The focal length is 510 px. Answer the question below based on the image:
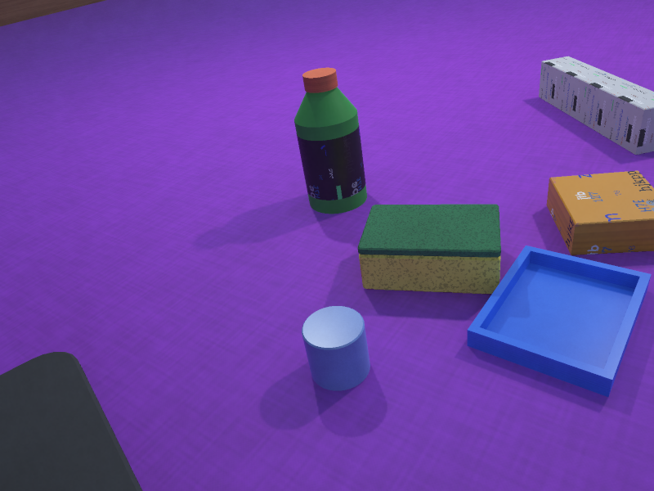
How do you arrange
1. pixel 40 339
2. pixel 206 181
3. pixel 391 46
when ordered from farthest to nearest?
pixel 391 46 > pixel 206 181 > pixel 40 339

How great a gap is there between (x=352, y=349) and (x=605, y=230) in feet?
0.705

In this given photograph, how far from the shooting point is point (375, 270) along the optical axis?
375 mm

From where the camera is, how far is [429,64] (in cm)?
87.7

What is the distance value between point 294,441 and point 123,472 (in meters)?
0.093

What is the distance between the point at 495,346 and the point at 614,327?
0.077 meters

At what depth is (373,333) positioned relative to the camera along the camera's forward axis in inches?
13.74

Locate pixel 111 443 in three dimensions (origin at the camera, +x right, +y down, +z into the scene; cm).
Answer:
(-12.3, 11.3, 29.1)

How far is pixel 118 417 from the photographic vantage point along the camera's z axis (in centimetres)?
31.9

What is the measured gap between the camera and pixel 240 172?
610mm

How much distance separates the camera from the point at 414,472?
0.260 m

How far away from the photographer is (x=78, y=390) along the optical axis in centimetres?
33.0

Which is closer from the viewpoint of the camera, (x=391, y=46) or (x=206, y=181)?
(x=206, y=181)

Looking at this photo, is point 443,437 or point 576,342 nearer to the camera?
point 443,437

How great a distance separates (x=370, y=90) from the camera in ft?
2.634

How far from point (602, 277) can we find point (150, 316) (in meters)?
0.334

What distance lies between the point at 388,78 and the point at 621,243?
1.820ft

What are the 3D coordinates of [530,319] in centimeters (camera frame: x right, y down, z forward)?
(13.3, 4.8, 33.4)

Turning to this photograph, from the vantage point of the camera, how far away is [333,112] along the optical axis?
1.464 ft

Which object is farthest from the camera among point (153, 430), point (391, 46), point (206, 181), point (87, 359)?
point (391, 46)

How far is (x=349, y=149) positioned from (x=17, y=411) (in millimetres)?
322

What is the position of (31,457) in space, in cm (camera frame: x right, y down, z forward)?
(-16.9, 12.1, 29.1)

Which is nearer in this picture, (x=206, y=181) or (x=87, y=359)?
(x=87, y=359)
